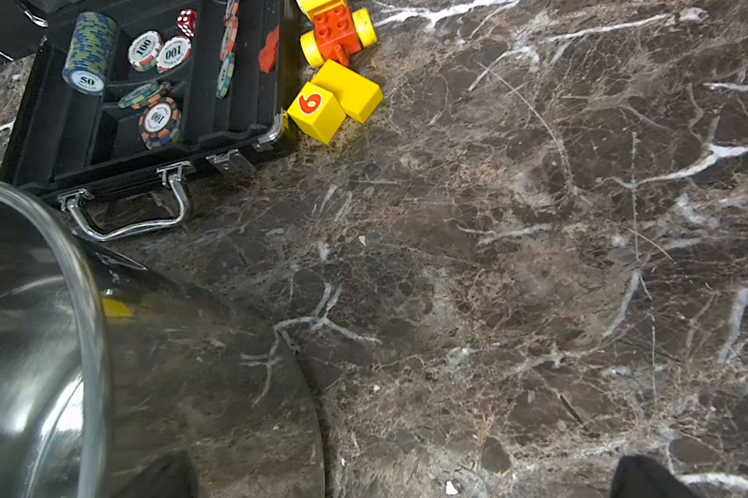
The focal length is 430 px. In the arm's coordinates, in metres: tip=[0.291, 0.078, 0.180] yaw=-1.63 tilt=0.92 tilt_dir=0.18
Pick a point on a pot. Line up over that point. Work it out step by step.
Pot: pixel (91, 298)
Going straight down, the gripper lands at: (489, 448)
Error right in the image ≈ -0.107 m
Error up in the image ≈ 0.045 m
Image right, in the arm's axes = (cos(yaw), sin(yaw)) = (cos(-1.63), sin(-1.63)) = (-0.059, -0.998)
Image up, in the arm's axes = (-sin(yaw), cos(yaw)) = (0.998, -0.059)
Move = error right · image right + error up · image up = -0.107 · (-0.059, -0.998) + 0.045 · (0.998, -0.059) = (0.051, 0.104) m
Target = tip + move = (0.291, 0.078) + (0.051, 0.104) = (0.342, 0.182) m
Distance to move = √(0.051² + 0.104²) = 0.116 m
Lined up before the move (within 0.02 m)? 0.116 ≥ 0.02, so no
